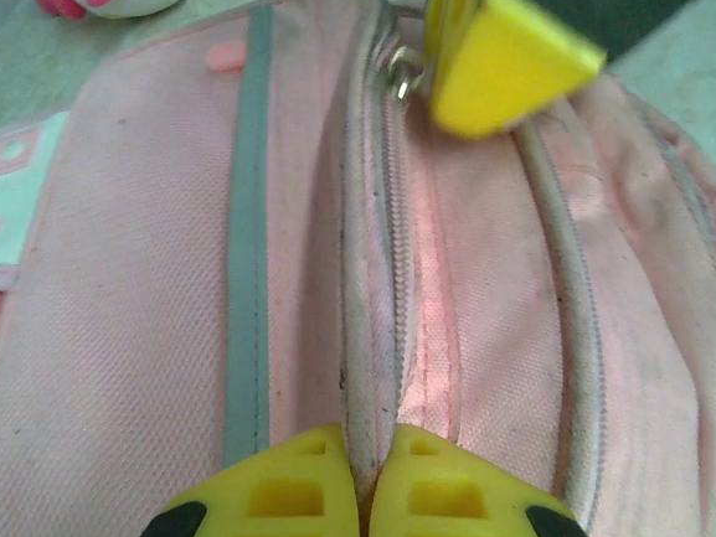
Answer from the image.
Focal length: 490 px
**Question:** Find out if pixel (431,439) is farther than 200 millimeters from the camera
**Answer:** no

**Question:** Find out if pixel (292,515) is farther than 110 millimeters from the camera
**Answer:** no

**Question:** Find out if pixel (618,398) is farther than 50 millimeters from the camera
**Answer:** yes

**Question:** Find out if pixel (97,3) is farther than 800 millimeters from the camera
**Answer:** no

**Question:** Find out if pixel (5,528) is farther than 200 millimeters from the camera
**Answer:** no

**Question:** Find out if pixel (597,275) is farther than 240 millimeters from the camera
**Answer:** no

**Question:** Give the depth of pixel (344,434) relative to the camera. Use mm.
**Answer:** 82 millimeters

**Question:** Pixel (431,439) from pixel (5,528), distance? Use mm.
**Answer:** 114 millimeters

